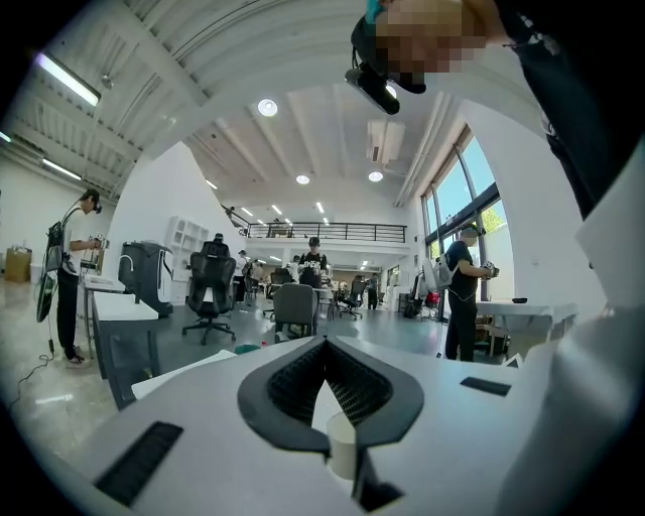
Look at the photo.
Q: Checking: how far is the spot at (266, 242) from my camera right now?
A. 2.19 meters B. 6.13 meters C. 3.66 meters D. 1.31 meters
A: B. 6.13 meters
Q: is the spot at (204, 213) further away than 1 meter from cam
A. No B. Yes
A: B. Yes
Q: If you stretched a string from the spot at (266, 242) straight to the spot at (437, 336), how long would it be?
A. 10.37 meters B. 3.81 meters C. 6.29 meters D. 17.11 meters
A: C. 6.29 meters
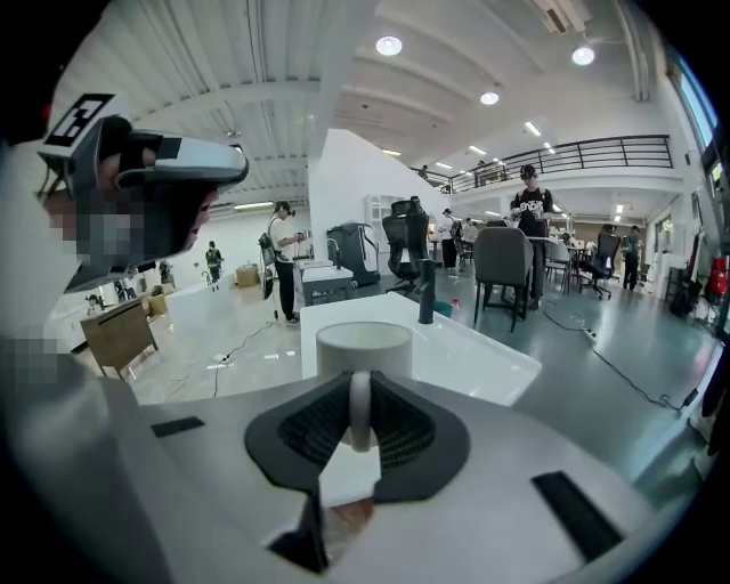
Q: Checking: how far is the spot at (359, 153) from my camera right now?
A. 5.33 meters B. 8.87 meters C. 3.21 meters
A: C. 3.21 meters
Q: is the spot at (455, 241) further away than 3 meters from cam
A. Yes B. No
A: A. Yes
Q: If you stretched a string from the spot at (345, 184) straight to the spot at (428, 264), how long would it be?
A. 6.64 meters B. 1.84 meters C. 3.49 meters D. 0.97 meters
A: C. 3.49 meters
